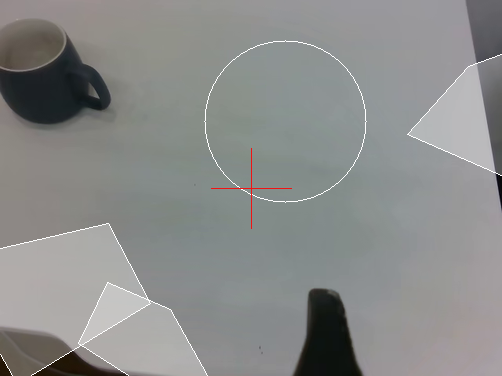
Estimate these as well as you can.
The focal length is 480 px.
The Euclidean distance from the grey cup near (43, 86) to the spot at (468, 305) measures 48.2 cm.
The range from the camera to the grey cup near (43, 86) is 50.1 cm.
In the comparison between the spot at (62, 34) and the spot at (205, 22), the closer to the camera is the spot at (62, 34).
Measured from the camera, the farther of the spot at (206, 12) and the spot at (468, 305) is the spot at (206, 12).
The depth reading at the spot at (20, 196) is 51.1 cm.
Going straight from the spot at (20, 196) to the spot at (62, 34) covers 17.6 cm.
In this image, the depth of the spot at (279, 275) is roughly 47.9 cm.
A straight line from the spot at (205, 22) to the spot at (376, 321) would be 44.1 cm long.
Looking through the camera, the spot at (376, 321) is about 46.0 cm away.
